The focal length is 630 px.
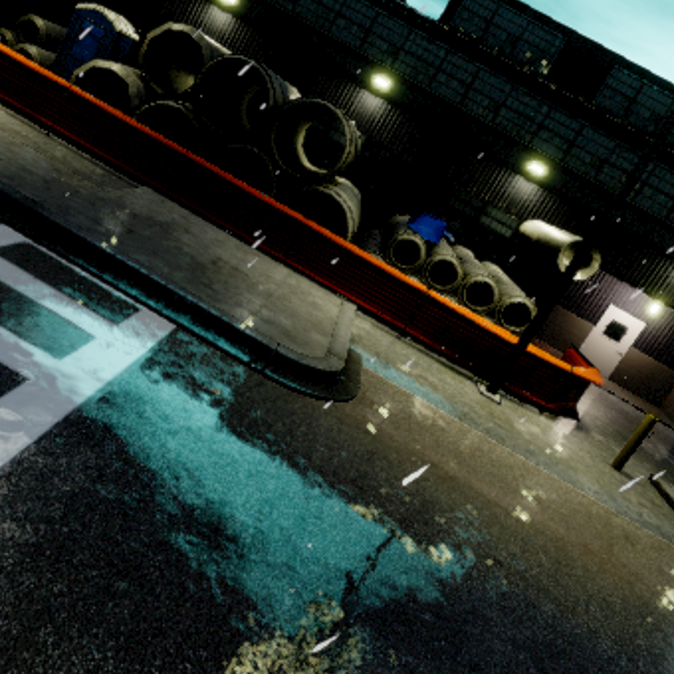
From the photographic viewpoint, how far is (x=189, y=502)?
18.6ft

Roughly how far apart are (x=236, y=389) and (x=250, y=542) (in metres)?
2.63

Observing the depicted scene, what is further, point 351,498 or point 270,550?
point 351,498

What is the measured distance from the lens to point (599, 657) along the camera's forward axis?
730 cm

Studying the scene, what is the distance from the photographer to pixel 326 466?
7.57m

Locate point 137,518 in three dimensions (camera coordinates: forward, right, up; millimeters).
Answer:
(5149, -1597, -1413)

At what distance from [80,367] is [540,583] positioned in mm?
5792

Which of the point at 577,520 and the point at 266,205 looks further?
the point at 266,205

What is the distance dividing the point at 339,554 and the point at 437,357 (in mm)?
8545

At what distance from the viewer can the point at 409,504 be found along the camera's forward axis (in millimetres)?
7906

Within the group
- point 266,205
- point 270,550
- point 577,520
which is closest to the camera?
point 270,550

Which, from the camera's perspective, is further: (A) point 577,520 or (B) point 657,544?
(B) point 657,544

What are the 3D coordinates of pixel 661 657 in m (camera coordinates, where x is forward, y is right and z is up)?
(8.08, 3.67, -3.60)

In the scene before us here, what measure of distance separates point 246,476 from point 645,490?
406 inches

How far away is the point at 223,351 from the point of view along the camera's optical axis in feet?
28.6

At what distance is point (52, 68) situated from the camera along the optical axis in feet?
58.5

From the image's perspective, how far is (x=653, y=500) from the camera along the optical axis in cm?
1346

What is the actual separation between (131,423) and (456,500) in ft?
14.9

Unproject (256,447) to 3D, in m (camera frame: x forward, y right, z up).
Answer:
(7.09, -0.90, -1.17)

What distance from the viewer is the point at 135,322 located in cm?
809

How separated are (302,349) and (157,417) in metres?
3.52

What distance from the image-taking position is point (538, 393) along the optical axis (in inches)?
574

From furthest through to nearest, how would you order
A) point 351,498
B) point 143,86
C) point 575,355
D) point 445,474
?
point 575,355 → point 143,86 → point 445,474 → point 351,498
